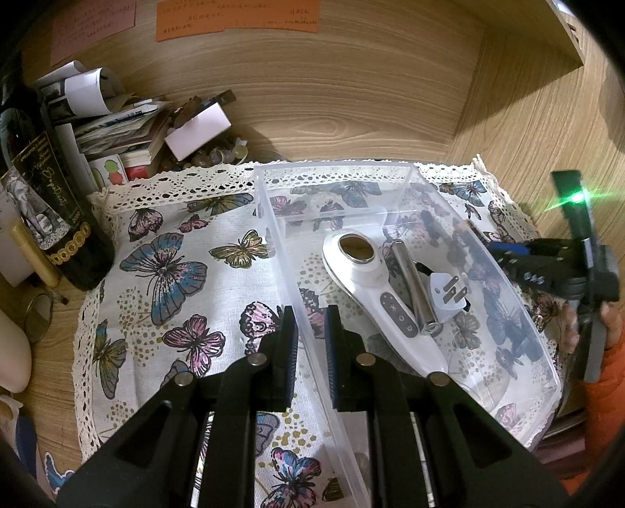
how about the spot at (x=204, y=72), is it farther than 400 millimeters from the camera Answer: No.
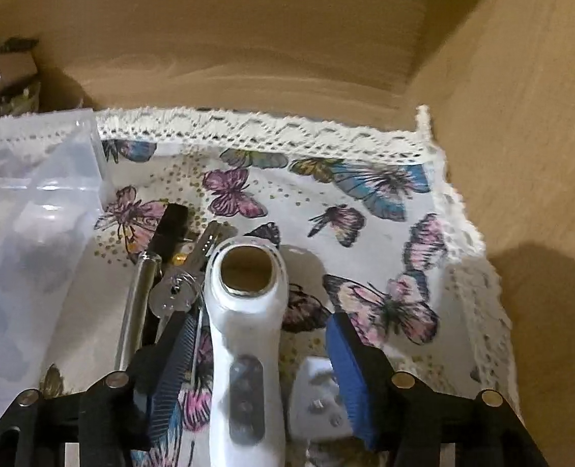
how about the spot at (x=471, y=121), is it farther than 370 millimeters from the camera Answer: No.
